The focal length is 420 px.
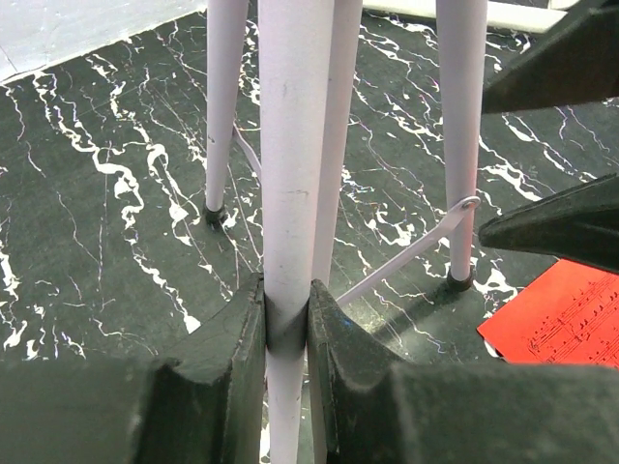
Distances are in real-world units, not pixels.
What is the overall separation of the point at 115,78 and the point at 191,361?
46.2cm

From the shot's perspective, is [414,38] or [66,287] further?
[414,38]

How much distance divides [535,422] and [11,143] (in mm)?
492

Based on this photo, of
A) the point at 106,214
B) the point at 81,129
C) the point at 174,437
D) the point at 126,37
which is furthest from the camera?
the point at 126,37

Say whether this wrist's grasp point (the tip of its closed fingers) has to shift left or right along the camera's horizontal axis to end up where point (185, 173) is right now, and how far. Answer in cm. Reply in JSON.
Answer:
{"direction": "left", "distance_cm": 10.9}

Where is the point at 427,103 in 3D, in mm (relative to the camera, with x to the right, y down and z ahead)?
(124, -136, 449)

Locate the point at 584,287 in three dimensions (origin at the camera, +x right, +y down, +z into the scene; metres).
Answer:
(0.226, 0.046, 0.349)

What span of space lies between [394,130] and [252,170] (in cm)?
15.0

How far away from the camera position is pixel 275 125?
8.2 centimetres

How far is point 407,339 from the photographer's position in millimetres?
323

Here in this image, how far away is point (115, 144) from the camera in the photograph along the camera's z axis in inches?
15.87

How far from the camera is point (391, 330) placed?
32.6 centimetres

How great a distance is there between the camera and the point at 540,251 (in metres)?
0.180

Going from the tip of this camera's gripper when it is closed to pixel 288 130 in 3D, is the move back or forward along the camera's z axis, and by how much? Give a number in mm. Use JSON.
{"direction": "back", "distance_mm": 67}

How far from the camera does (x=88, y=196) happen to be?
0.373m

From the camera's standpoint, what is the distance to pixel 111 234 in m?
0.355

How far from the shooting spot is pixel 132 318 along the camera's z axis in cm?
32.0

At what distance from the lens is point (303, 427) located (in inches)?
11.34

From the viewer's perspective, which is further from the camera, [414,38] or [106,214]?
[414,38]

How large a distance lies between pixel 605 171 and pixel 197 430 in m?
0.480

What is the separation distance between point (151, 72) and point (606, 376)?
502mm

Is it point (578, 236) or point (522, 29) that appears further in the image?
point (522, 29)

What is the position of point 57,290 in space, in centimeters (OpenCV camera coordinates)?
(-20.4, 4.7, 32.7)

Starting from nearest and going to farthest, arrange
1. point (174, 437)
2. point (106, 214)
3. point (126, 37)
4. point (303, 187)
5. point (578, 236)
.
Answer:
point (174, 437), point (303, 187), point (578, 236), point (106, 214), point (126, 37)

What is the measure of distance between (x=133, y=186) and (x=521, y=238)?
0.327 meters

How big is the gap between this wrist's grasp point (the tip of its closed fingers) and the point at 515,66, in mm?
155

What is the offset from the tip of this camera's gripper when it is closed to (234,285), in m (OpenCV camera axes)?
(-0.053, 0.024, 0.189)
